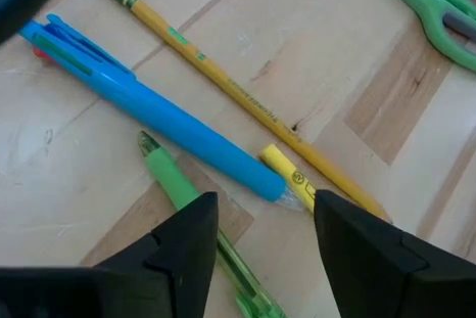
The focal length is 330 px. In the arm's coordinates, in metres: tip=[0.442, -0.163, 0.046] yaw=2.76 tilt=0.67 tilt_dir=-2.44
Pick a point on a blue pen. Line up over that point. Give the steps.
Blue pen: pixel (149, 110)
Where the gripper would land: (224, 213)
Offset right in the picture ≈ -0.037 m
Offset up in the picture ≈ 0.042 m
Picture right, in the arm's axes = (cos(yaw), sin(yaw)) = (cos(2.76), sin(2.76)) = (-0.928, 0.372)
Picture up, in the arm's axes = (-sin(yaw), cos(yaw)) = (-0.372, -0.928)
Move = offset right × picture right + offset up × picture up = -0.037 × (-0.928, 0.372) + 0.042 × (-0.372, -0.928) = (0.019, -0.053) m
Target = tip + move = (0.442, -0.163) + (0.019, -0.053) = (0.461, -0.216) m
Distance to move = √(0.019² + (-0.053)²) = 0.056 m
Lined up before the move (within 0.02 m)? 0.056 ≥ 0.02, so no
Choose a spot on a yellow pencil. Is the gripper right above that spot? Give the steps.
Yellow pencil: pixel (224, 78)
Where the gripper would land: (224, 213)
Offset right in the picture ≈ -0.002 m
Offset up in the picture ≈ 0.065 m
Picture right, in the arm's axes = (cos(yaw), sin(yaw)) = (cos(2.76), sin(2.76)) = (-0.928, 0.372)
Picture up, in the arm's axes = (-sin(yaw), cos(yaw)) = (-0.372, -0.928)
Move = offset right × picture right + offset up × picture up = -0.002 × (-0.928, 0.372) + 0.065 × (-0.372, -0.928) = (-0.022, -0.061) m
Target = tip + move = (0.442, -0.163) + (-0.022, -0.061) = (0.420, -0.224) m
Distance to move = √((-0.022)² + (-0.061)²) = 0.065 m
Lined up (within 0.02 m)? 0.065 ≥ 0.02, so no
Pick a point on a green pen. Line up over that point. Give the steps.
Green pen: pixel (177, 183)
Where the gripper would land: (224, 213)
Offset right in the picture ≈ -0.024 m
Offset up in the picture ≈ 0.012 m
Picture right, in the arm's axes = (cos(yaw), sin(yaw)) = (cos(2.76), sin(2.76)) = (-0.928, 0.372)
Picture up, in the arm's axes = (-sin(yaw), cos(yaw)) = (-0.372, -0.928)
Move = offset right × picture right + offset up × picture up = -0.024 × (-0.928, 0.372) + 0.012 × (-0.372, -0.928) = (0.018, -0.020) m
Target = tip + move = (0.442, -0.163) + (0.018, -0.020) = (0.460, -0.183) m
Distance to move = √(0.018² + (-0.020)²) = 0.027 m
Lined up before the move (within 0.02 m)? 0.027 ≥ 0.02, so no
